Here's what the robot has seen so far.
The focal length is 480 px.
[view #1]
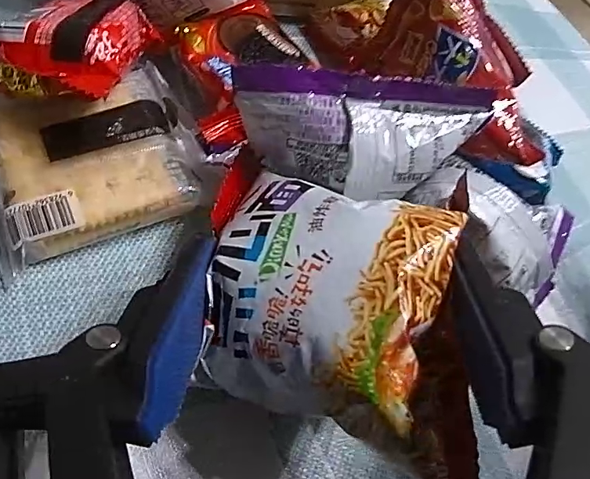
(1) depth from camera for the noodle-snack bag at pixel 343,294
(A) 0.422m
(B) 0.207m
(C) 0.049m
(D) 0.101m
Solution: D
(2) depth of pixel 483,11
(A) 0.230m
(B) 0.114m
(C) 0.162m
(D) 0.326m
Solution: A
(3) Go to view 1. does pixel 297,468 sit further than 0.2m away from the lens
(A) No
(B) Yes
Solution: A
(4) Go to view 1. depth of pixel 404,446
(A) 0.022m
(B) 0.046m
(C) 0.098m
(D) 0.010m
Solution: C
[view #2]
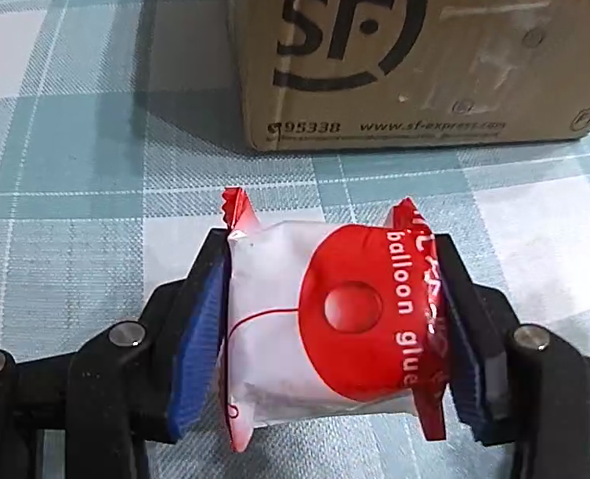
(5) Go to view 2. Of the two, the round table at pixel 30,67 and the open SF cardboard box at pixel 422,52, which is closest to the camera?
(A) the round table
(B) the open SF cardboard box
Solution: B
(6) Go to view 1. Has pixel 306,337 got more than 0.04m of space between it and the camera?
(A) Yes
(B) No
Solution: A
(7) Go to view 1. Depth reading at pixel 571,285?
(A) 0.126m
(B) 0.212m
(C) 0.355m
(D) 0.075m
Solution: B
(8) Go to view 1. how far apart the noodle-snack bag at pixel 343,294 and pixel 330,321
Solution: 0.006m
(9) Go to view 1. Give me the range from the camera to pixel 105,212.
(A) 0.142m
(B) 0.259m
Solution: A
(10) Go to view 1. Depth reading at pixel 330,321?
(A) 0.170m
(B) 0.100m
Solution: B
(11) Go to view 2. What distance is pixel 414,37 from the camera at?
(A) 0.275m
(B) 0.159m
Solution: B
